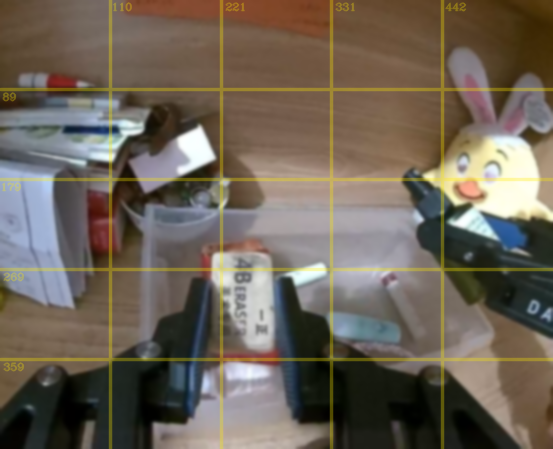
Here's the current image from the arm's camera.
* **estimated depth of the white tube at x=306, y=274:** 315 mm
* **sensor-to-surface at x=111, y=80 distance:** 277 mm
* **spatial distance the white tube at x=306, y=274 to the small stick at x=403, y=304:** 106 mm
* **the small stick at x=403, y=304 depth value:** 312 mm
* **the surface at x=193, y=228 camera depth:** 274 mm
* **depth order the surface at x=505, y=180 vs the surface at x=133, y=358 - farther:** the surface at x=505, y=180
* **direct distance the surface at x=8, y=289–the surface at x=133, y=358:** 257 mm
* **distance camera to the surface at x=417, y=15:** 305 mm
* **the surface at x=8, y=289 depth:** 224 mm
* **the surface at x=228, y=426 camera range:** 200 mm
